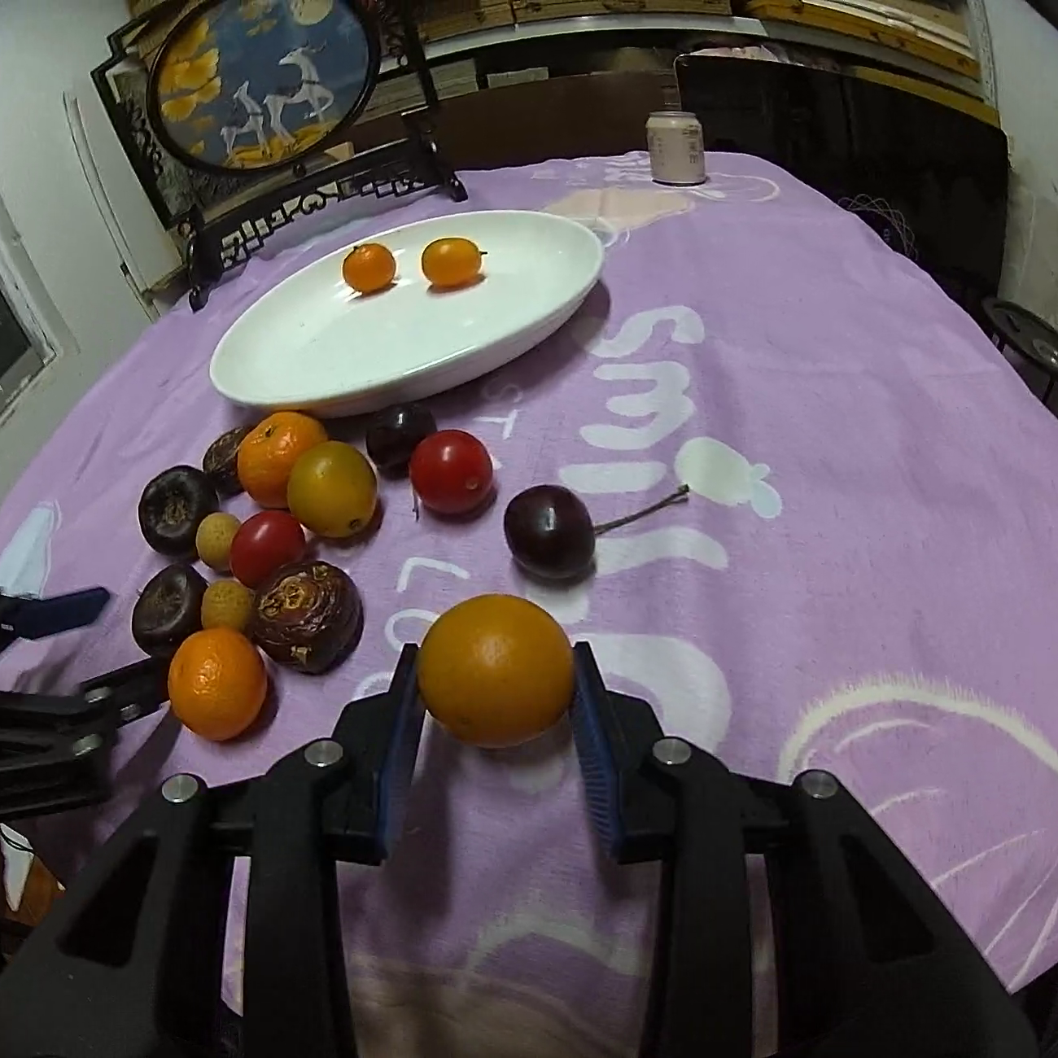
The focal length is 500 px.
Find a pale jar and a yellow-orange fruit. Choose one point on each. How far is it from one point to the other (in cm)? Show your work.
Pale jar: pixel (676, 147), depth ≈ 40.2 cm
Yellow-orange fruit: pixel (496, 670), depth ≈ 9.7 cm
Offset across the image ≈ 48.8 cm
Depth offset = 40.2 - 9.7 = 30.5 cm
Total distance = sqrt(offset across the image^2 + depth offset^2) = sqrt(48.8^2 + 30.5^2) = 57.5 cm
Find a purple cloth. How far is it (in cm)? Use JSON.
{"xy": [833, 489], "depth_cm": 15.4}
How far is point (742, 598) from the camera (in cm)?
13.8
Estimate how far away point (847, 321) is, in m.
0.214
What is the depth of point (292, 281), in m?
0.338
